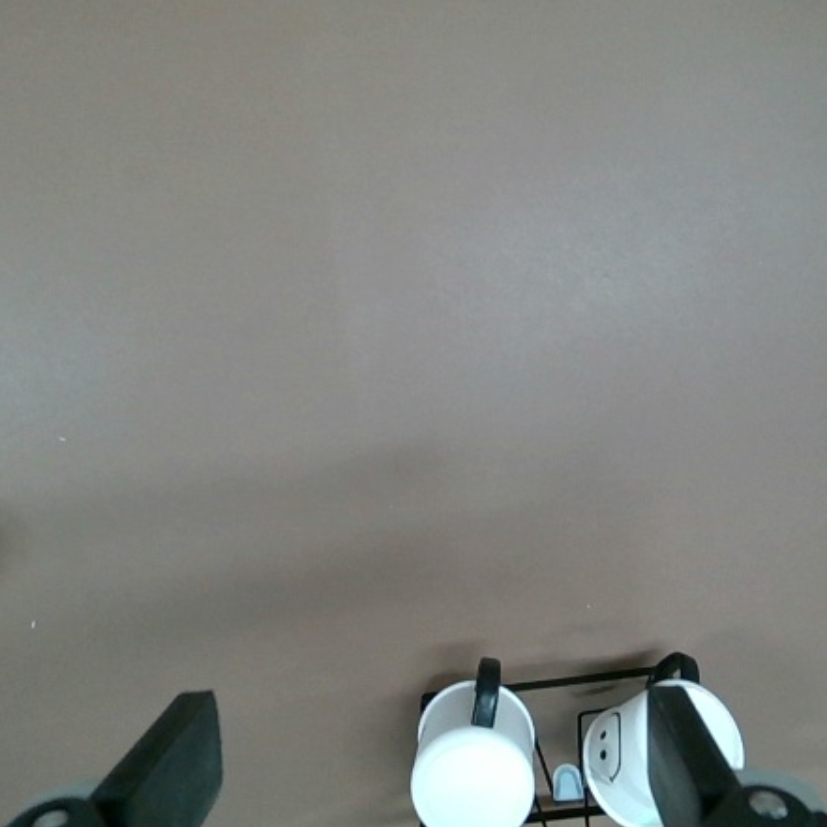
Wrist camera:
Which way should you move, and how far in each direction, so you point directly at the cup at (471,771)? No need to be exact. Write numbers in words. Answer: right: one centimetre and down: twenty-one centimetres
